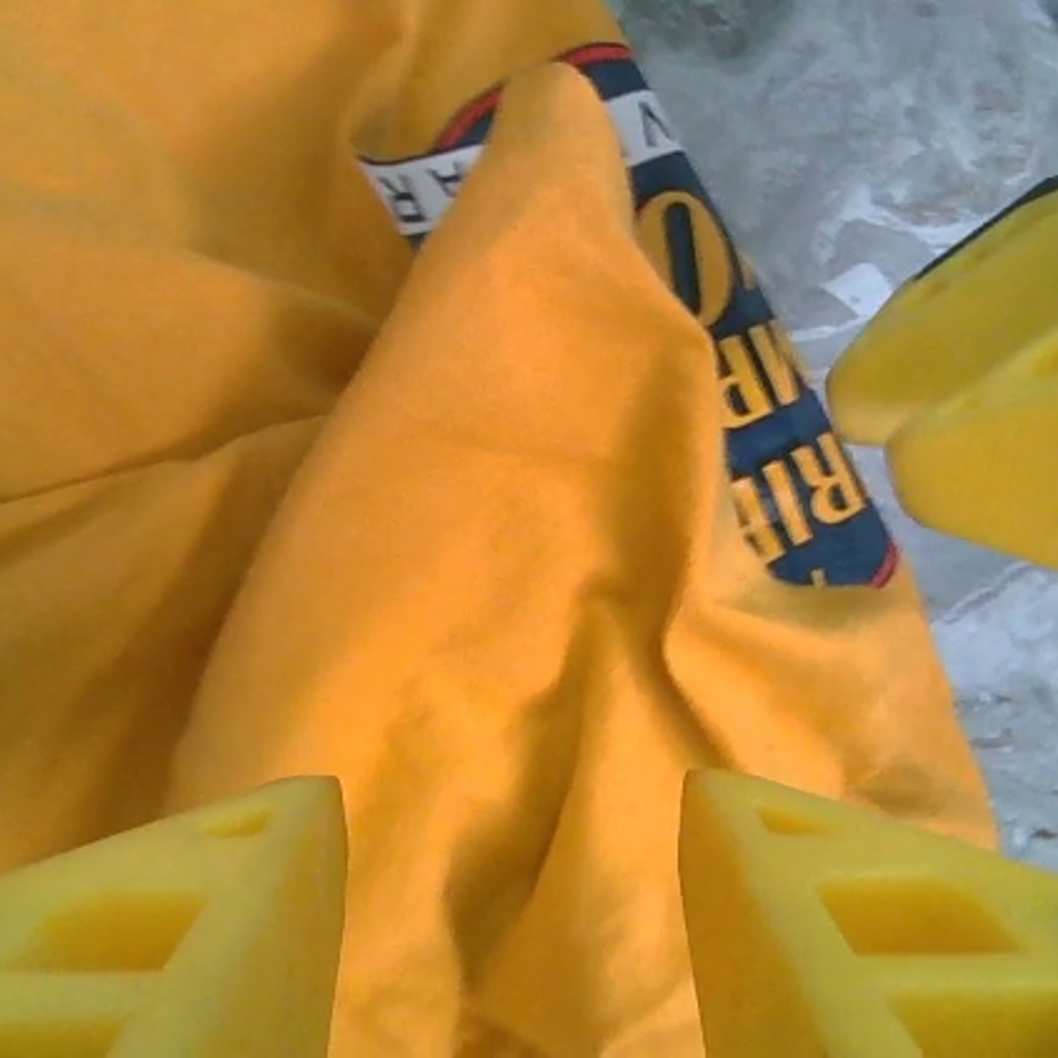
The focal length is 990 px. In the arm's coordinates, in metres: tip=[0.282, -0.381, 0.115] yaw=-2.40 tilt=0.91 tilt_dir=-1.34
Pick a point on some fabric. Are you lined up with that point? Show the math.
Fabric: pixel (173, 443)
Where the gripper would land if lowered vertically: (219, 807)
Gap right in the picture ≈ -0.017 m
Gap up in the picture ≈ 0.060 m
Picture right, in the arm's axes = (cos(yaw), sin(yaw)) = (cos(-2.40), sin(-2.40)) = (-0.737, -0.675)
Picture up, in the arm's axes = (-sin(yaw), cos(yaw)) = (0.675, -0.737)
Move = gap right * picture right + gap up * picture up = -0.017 * (-0.737, -0.675) + 0.060 * (0.675, -0.737) = (0.053, -0.033) m
New position = tip + move = (0.282, -0.381) + (0.053, -0.033) = (0.335, -0.414) m
Length of the move = sqrt(0.053^2 + (-0.033)^2) = 0.062 m
Lined up (within 0.02 m)? 0.062 >= 0.02, so no
